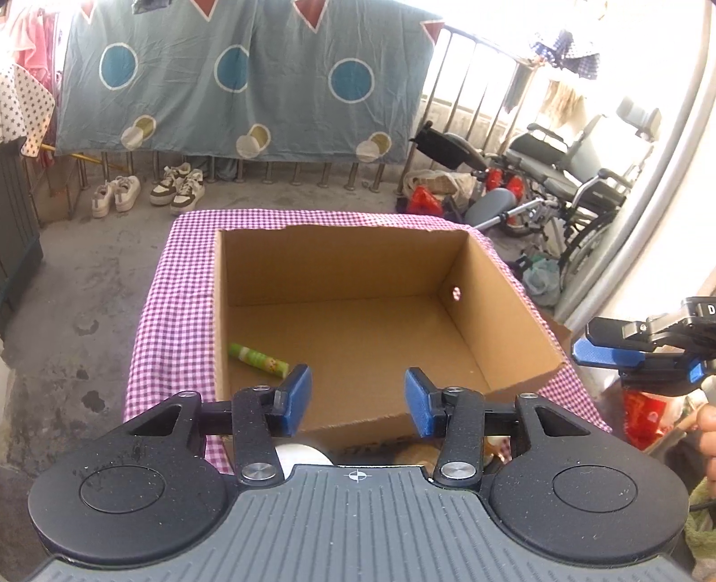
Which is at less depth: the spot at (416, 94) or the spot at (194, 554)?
The spot at (194, 554)
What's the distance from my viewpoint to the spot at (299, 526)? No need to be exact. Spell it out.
Five centimetres
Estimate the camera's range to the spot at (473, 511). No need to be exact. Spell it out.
Five centimetres
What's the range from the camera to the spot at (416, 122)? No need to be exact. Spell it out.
One hundred fifty-four centimetres
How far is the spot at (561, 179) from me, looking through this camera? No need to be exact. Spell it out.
One hundred twenty-three centimetres
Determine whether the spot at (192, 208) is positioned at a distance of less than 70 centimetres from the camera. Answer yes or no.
No
